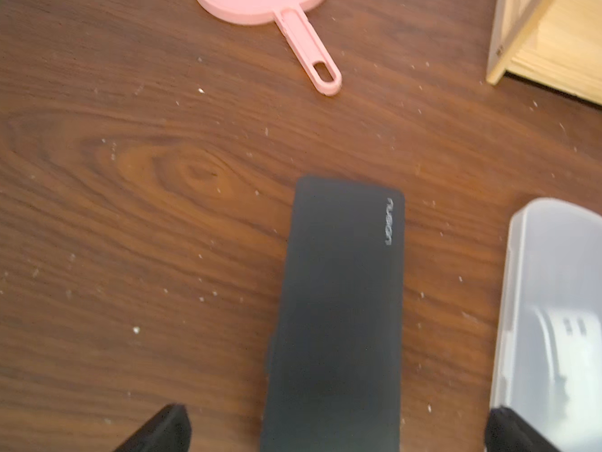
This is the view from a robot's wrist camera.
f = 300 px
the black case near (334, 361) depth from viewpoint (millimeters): 153
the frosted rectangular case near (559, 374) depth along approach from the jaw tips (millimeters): 63
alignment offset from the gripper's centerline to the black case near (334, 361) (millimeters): 2 left, 34 down
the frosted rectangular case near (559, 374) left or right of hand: right
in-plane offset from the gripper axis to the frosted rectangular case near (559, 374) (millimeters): 130 right, 60 down
